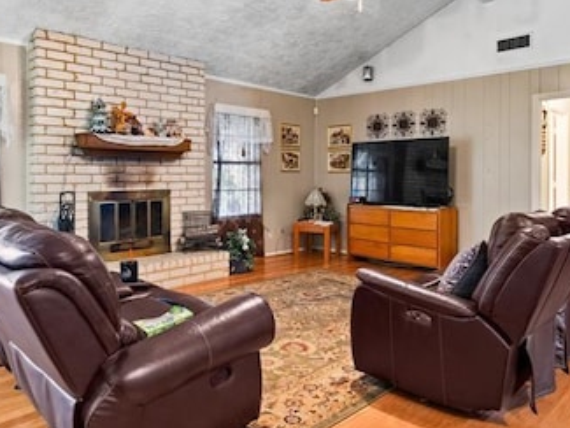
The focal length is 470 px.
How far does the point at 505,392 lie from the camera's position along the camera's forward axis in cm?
234

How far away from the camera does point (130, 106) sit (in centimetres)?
512

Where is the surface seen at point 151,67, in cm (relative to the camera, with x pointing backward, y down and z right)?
(-526, -170, -156)

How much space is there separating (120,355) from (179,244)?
13.2 ft

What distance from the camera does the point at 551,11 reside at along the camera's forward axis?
5.32m

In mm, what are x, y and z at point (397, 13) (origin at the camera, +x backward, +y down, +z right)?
(-5882, -2543, 1399)

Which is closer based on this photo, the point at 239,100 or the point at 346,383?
the point at 346,383

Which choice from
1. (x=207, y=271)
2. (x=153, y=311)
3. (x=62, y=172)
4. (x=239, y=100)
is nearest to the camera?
(x=153, y=311)

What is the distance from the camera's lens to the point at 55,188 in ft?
15.0

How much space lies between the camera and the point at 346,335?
362cm

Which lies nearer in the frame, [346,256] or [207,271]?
[207,271]

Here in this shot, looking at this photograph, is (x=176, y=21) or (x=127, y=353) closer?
(x=127, y=353)

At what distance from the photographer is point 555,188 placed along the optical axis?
269 inches

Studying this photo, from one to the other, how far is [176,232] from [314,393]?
340cm

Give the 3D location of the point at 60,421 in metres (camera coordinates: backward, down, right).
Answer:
(-1.74, 0.77, -0.84)

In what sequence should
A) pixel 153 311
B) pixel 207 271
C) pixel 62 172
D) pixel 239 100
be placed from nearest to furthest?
pixel 153 311 → pixel 62 172 → pixel 207 271 → pixel 239 100

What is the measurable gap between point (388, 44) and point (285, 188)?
2.56 metres

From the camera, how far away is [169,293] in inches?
115

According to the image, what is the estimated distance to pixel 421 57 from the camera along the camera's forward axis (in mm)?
6357

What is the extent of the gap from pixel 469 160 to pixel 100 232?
180 inches

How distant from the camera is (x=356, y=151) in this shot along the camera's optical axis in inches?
265

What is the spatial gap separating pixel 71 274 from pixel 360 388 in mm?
1847

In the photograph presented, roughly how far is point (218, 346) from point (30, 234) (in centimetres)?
83
